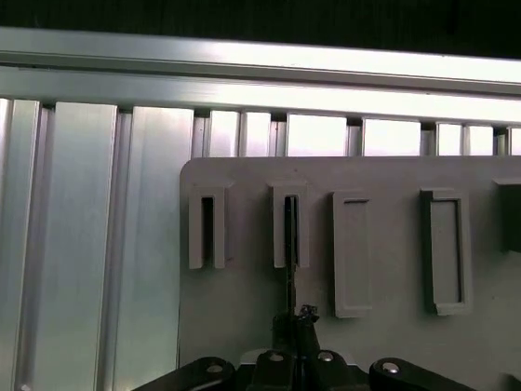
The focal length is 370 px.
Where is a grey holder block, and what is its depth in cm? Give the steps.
Pixel: (445, 207)
Edges: (444, 189), (449, 314)
Apparent size = √((449 − 444)² + (314 − 189)²) = 125 px
Actual size ≈ 5.9 cm
Distance = focal length × actual size ÷ apparent size = 370 × 5.9 ÷ 125 = 17.5 cm
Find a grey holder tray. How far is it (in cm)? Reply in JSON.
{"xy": [432, 265], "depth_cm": 17.5}
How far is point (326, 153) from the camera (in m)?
0.19
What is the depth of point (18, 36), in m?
0.19
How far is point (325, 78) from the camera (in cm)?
19.4
